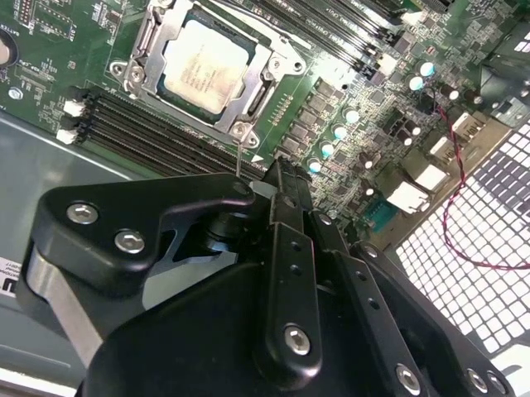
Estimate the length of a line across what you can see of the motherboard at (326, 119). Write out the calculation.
Actual size ≈ 30.5 cm
Edges: (23, 119), (521, 119)
Size in the image = 521 − 23 = 498 px
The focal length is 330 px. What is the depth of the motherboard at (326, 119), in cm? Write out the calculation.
Depth = focal length × actual size / size in the image = 330 × 30.5 / 498 = 20.2 cm
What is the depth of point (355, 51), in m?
0.190
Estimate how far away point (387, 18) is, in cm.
18.0
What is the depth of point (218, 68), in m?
0.191
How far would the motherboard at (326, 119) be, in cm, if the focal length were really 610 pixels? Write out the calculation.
Depth = focal length × actual size / size in the image = 610 × 30.5 / 498 = 37.4 cm
